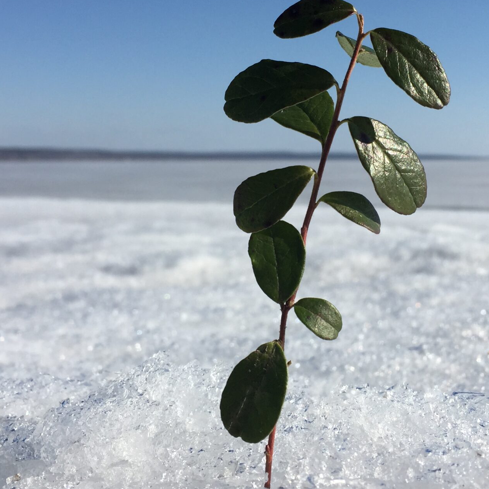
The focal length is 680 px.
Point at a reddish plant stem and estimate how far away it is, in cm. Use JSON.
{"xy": [311, 211], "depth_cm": 13.8}
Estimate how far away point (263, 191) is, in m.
0.130
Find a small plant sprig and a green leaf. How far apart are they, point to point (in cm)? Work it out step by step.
Small plant sprig: pixel (286, 185), depth ≈ 13.1 cm
Green leaf: pixel (272, 88), depth ≈ 12.8 cm
Difference in the image plane ≈ 1.9 cm
Depth difference = 13.1 - 12.8 = 0.3 cm
Distance = sqrt(difference in the image plane^2 + depth difference^2) = sqrt(1.9^2 + 0.3^2) = 1.9 cm
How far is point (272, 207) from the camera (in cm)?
12.9
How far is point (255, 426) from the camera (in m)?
0.126
